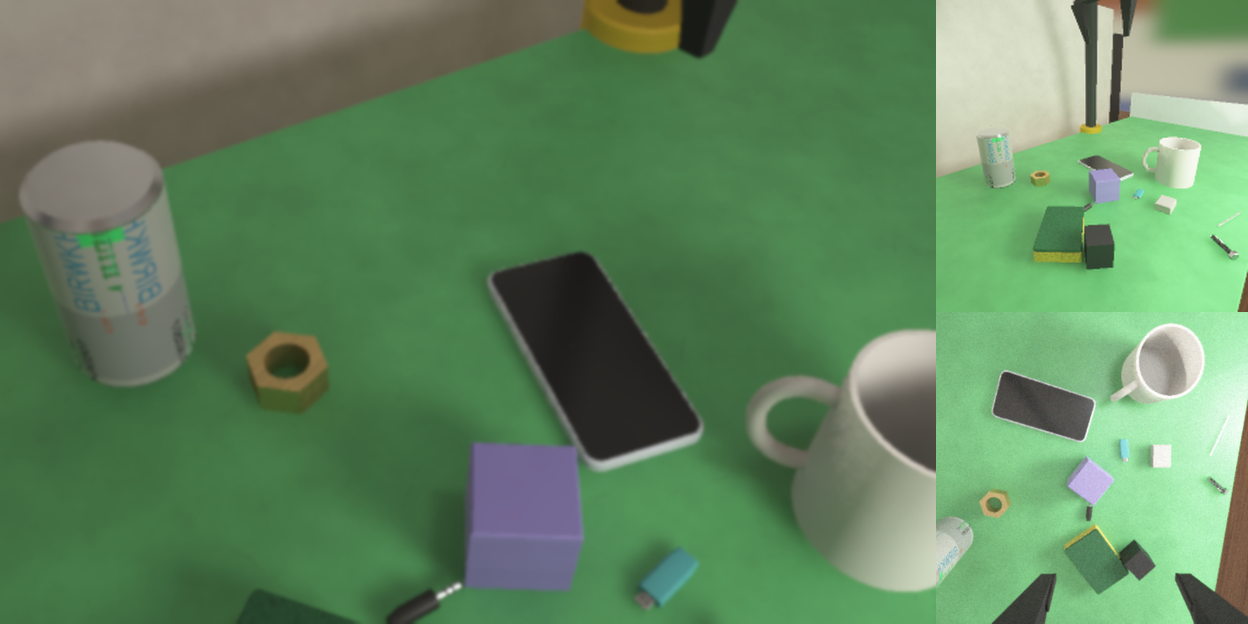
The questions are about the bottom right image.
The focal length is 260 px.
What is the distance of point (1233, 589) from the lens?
1509 mm

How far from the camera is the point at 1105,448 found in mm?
428

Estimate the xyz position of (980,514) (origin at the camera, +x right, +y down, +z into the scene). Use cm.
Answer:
(-18.2, 7.6, 42.7)

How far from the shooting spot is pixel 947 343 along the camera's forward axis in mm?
382

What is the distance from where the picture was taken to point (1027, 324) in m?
0.387

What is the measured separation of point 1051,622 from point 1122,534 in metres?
0.208

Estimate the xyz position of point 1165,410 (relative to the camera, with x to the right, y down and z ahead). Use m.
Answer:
(0.122, -0.096, 0.426)

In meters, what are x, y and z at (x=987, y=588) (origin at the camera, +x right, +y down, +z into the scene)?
(-0.180, 0.209, 0.449)

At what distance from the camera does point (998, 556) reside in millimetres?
441

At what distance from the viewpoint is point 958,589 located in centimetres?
44.4

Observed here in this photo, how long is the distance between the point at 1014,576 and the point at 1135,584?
21.8 cm

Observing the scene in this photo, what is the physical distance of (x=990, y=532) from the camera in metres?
0.433

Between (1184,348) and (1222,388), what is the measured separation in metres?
0.122

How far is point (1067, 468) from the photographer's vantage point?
428 millimetres

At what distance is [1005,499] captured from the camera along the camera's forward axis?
0.408 m
